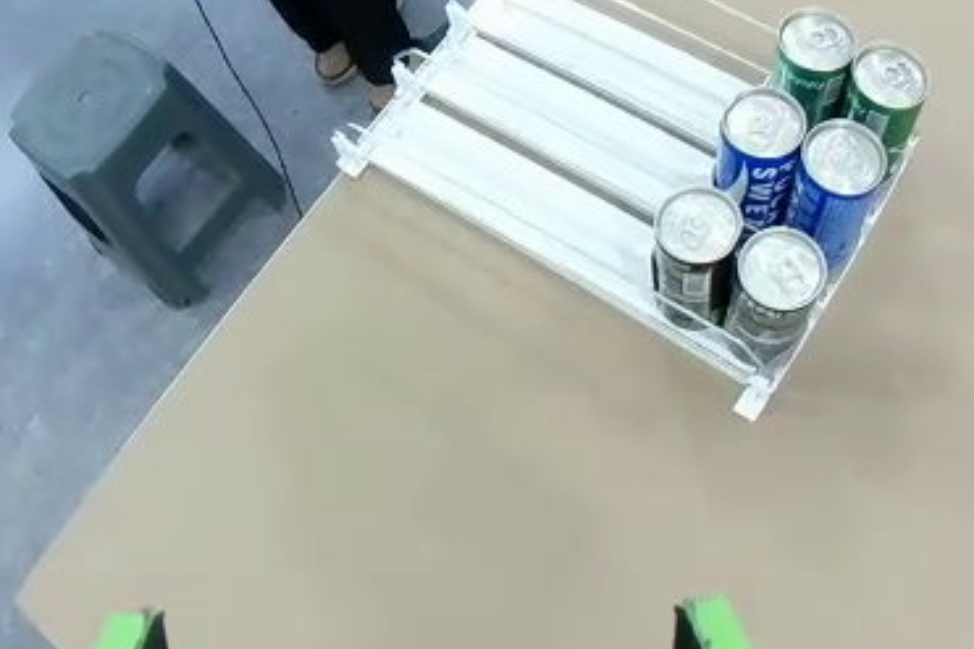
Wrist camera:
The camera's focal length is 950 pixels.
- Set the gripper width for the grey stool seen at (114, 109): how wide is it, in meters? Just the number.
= 0.294
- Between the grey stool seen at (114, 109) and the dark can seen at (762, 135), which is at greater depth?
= grey stool
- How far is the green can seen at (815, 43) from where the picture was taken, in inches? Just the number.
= 21.6
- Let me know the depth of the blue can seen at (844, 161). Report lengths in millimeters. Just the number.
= 515
